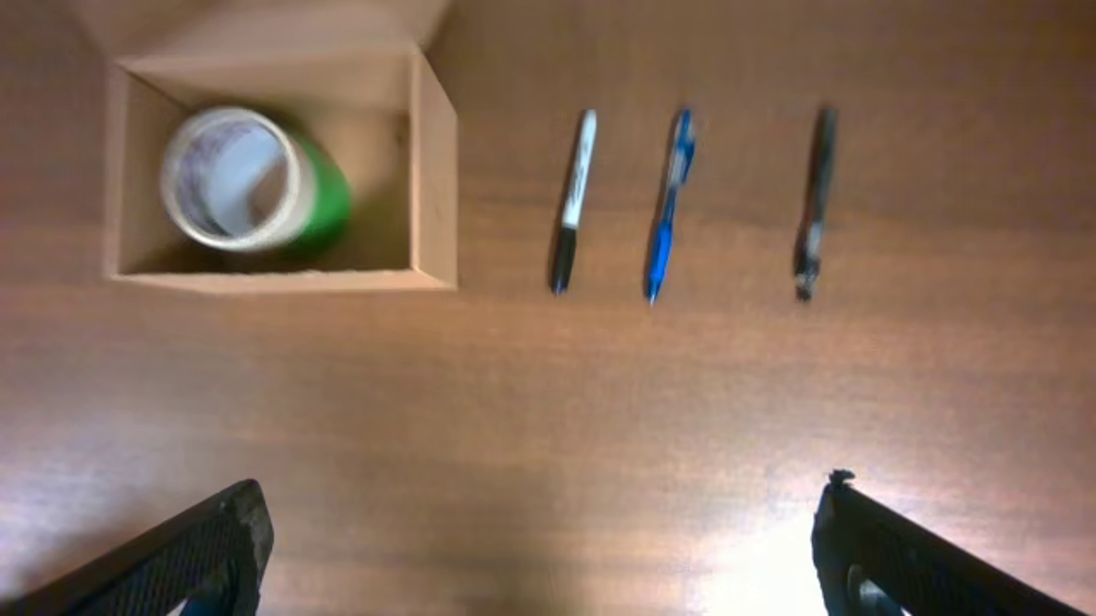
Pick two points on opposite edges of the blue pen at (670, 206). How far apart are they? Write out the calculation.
Actual size ≈ 14.4 cm
Edge pixels: (651, 303), (690, 112)
Size in the image = √((690 - 651)² + (303 - 112)²) = 195 px
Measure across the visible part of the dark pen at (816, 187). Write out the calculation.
Actual size ≈ 14.3 cm
Edge pixels: (801, 300), (827, 106)
Size in the image = √((827 - 801)² + (300 - 106)²) = 196 px
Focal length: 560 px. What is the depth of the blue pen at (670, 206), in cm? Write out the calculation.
Depth = focal length · actual size / size in the image = 560 · 14.4 / 195 = 41.4 cm
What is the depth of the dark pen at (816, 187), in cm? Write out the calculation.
Depth = focal length · actual size / size in the image = 560 · 14.3 / 196 = 40.9 cm
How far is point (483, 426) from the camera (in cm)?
40.9
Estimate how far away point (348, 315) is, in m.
0.422
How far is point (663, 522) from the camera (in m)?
0.396
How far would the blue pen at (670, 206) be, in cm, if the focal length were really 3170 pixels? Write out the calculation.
Depth = focal length · actual size / size in the image = 3170 · 14.4 / 195 = 234.1 cm
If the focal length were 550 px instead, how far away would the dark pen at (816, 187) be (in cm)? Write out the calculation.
Depth = focal length · actual size / size in the image = 550 · 14.3 / 196 = 40.1 cm
